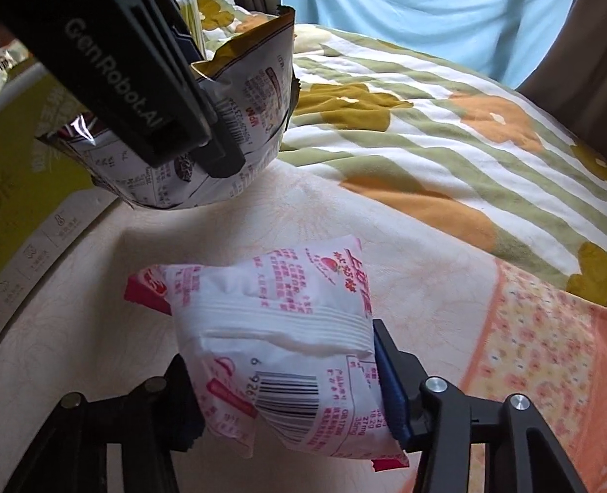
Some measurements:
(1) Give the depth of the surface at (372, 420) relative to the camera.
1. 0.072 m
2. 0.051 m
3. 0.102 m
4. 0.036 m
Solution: 1.
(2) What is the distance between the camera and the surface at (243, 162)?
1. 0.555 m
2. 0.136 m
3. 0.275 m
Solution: 2.
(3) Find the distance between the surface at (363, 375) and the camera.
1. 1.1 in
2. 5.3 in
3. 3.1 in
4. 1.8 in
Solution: 3.
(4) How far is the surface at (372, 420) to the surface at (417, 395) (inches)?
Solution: 0.6 in.
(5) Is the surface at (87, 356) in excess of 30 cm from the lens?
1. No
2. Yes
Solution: 1.
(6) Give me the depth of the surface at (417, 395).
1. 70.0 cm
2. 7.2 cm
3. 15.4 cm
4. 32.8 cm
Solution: 2.
